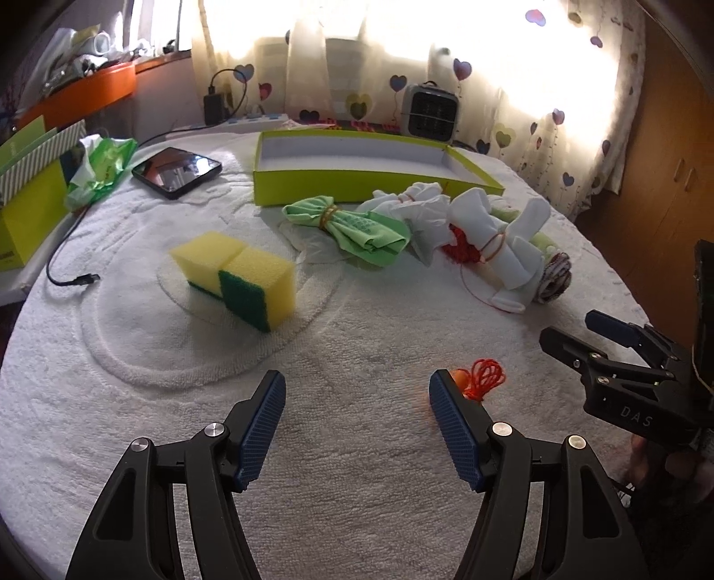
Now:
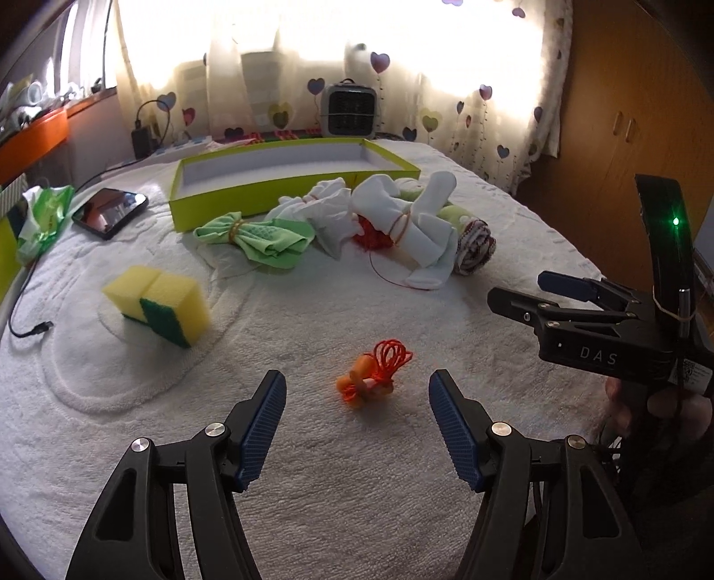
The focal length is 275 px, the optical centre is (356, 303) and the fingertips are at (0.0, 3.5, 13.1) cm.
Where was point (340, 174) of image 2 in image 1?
[429, 178]
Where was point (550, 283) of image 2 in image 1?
[597, 324]
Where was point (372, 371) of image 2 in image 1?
[465, 388]
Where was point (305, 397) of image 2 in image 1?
[394, 404]
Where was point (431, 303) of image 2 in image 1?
[512, 326]
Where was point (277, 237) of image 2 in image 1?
[375, 232]
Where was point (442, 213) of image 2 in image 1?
[533, 239]
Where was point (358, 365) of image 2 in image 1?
[452, 379]
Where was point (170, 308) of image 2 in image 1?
[260, 288]
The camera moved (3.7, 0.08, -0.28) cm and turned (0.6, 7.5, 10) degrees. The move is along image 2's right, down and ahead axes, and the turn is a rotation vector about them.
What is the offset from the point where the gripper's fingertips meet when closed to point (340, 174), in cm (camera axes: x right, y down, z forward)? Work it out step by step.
Same point in image 1: (429, 178)
Lens distortion: too large to triangulate
Depth ≈ 25.5 cm
Right of the camera ≈ -1.6 cm
Down from the camera ≈ -13.0 cm
From the fingertips = (right, down, depth) - fingertips = (-1.6, -13.0, 25.5) - (0.0, 3.5, 13.1) = (-1.6, -16.5, 12.4) cm
Would the fingertips close on that exact spot? no
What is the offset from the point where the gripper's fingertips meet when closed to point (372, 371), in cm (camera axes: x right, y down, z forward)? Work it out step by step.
Same point in image 1: (465, 388)
Lens distortion: too large to triangulate
Depth ≈ 13.6 cm
Right of the camera = (x - centre x) × depth / focal length = (372 - 356) × 13.6 / 275 = 0.8 cm
Down from the camera = (y - centre y) × depth / focal length = (371 - 303) × 13.6 / 275 = 3.4 cm
From the fingertips = (right, down, depth) - fingertips = (0.8, 3.4, 13.6) - (0.0, 3.5, 13.1) = (0.8, -0.1, 0.5) cm
Would the fingertips close on that exact spot? maybe
